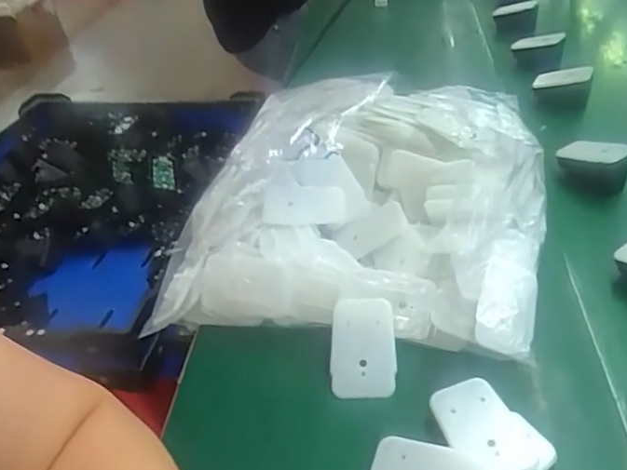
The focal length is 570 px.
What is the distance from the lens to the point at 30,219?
31.79 inches

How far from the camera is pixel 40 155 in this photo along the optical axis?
90.5cm

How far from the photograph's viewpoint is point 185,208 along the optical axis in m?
0.80

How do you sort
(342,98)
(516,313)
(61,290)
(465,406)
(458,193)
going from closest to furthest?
(465,406) → (516,313) → (458,193) → (342,98) → (61,290)

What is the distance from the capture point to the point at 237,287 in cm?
42.8

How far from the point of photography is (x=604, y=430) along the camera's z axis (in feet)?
1.13

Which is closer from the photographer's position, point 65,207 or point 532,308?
point 532,308

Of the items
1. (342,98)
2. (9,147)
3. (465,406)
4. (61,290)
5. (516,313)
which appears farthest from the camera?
(9,147)

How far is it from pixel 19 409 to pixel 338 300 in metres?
0.20

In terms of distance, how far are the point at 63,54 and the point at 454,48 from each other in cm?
174.9

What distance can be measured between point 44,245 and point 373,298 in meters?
0.56

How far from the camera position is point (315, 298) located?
16.36 inches

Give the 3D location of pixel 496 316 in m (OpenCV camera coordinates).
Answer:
(0.125, 0.056, 0.383)

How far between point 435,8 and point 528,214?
20.35 inches

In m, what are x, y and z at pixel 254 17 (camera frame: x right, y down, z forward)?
(-0.130, -0.490, 1.286)

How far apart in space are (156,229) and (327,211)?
37.9 centimetres

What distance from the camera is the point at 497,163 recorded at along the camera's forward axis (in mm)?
466

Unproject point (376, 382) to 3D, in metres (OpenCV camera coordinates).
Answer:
(0.043, 0.101, 0.387)

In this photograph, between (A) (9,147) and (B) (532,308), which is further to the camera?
(A) (9,147)

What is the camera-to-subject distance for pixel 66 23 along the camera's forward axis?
229.0 cm

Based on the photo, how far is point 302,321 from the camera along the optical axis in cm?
42.0

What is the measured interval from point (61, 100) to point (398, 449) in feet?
2.92

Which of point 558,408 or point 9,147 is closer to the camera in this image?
point 558,408
